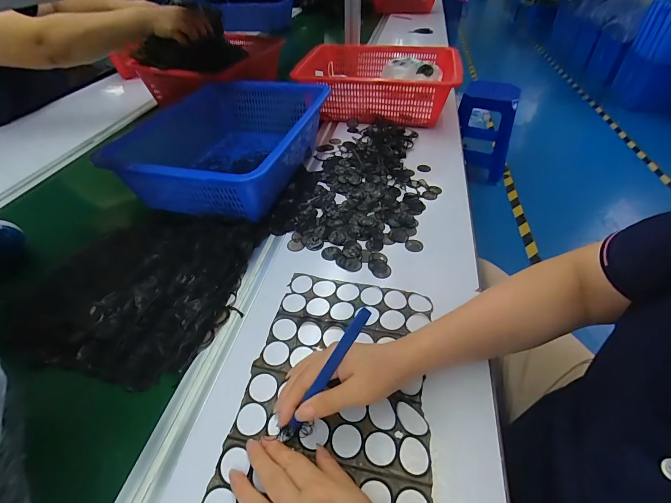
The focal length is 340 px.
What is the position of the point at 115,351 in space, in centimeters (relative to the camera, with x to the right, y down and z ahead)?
(-26.7, 12.2, 40.8)

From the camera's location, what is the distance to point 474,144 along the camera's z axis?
80.68 inches

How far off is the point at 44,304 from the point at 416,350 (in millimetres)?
507

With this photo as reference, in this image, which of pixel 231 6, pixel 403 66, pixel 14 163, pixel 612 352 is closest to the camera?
pixel 612 352

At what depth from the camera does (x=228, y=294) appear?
46.4 centimetres

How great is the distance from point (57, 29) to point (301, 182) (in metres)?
0.626

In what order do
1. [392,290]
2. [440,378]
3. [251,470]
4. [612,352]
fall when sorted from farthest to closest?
[392,290]
[440,378]
[251,470]
[612,352]

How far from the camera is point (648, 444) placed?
0.671 ft

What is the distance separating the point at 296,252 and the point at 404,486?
0.326 meters

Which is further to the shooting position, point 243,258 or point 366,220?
point 366,220

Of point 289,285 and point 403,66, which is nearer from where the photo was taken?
point 289,285

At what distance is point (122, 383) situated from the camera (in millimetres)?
387

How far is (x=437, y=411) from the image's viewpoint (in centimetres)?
34.5

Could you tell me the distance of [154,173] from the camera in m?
0.488

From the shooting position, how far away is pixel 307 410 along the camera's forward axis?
0.306 m

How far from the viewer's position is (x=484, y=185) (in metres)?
1.890

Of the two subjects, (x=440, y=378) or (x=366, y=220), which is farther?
(x=366, y=220)

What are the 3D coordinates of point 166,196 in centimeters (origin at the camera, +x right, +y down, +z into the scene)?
(-28.3, -9.2, 56.3)

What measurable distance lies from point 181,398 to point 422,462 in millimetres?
257

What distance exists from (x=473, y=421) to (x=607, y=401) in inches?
4.84

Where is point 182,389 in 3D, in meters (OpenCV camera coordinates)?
(-0.169, 0.153, 0.372)

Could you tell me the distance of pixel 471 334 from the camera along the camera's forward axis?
33.2 cm

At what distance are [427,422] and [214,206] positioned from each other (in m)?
0.436
